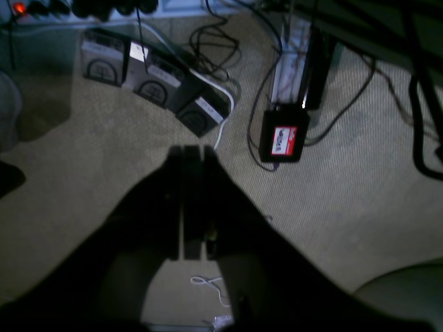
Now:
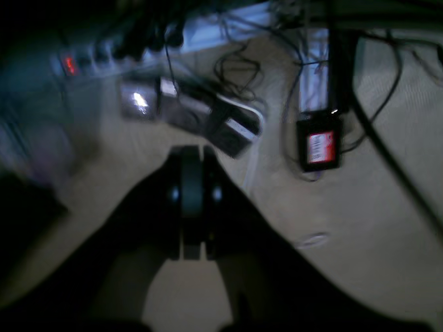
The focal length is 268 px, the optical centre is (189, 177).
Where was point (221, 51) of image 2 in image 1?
[199, 22]
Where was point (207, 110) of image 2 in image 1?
[177, 85]
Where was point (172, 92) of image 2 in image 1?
[141, 59]
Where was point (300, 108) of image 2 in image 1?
[271, 98]
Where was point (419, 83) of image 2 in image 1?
[385, 90]
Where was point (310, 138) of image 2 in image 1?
[275, 130]
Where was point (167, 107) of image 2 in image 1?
[134, 74]
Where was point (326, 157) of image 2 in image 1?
[286, 151]
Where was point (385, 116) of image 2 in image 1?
[350, 115]
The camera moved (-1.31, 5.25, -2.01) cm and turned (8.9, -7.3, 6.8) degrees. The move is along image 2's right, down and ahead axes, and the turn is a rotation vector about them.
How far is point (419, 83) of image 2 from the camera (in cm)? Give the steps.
Match in image 1: (385, 90)
Lens distortion: small
Without the rotation = (385, 90) rotated by (-8.9, 7.3, -6.8) degrees = (421, 102)
Parallax in y = 102 - 83 = 19 px
Pixels from centre = 102 - 177 = -75 px
Depth = (focal length × move down - pixels from centre × move ahead) / parallax = (268 × 5.25 - (-75) × (-2.01)) / 19 = (1407 - 150.75) / 19 = 1256.25 / 19 = 66.1 cm
